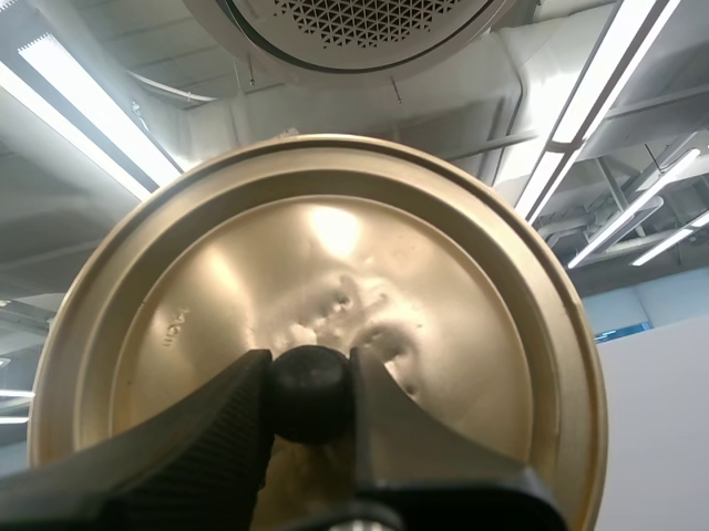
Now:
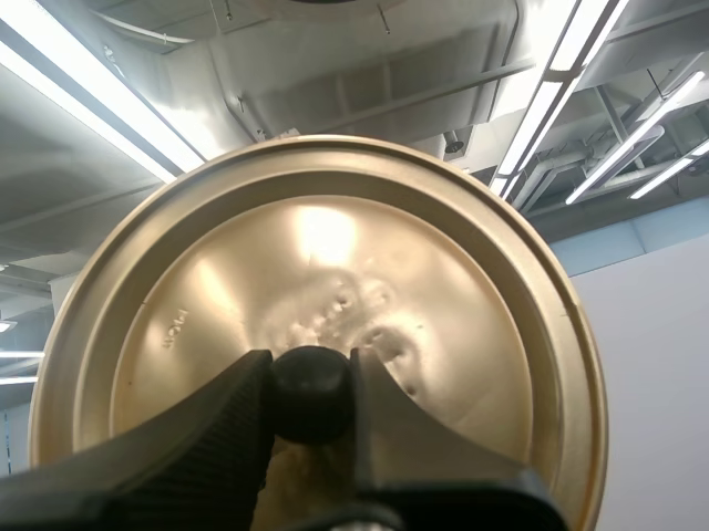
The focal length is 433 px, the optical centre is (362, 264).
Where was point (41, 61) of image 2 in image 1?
[73, 113]
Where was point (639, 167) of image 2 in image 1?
[640, 235]
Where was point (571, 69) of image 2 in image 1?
[572, 141]
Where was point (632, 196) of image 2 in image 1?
[633, 262]
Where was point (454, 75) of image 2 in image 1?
[461, 142]
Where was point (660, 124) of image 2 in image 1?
[660, 195]
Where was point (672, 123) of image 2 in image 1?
[671, 194]
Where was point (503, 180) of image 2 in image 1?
hidden
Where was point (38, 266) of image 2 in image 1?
[39, 303]
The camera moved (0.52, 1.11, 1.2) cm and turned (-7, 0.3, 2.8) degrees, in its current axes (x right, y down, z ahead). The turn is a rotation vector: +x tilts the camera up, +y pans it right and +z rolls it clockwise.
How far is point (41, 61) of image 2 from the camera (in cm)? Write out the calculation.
Match in image 1: (73, 113)
Lens distortion: small
With the camera's turn undone = (73, 113) rotated by (7, -0.3, -2.8) degrees = (46, 66)
Disparity in x = 46 - 41 = 5 px, too small to triangulate
Depth: about 128.9 cm
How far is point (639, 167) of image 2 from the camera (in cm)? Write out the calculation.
Match in image 1: (640, 235)
Lens distortion: small
With the camera's turn undone = (640, 235) rotated by (7, -0.3, -2.8) degrees = (639, 168)
Disparity in y = 168 - 167 = 1 px, too small to triangulate
Depth: about 518.8 cm
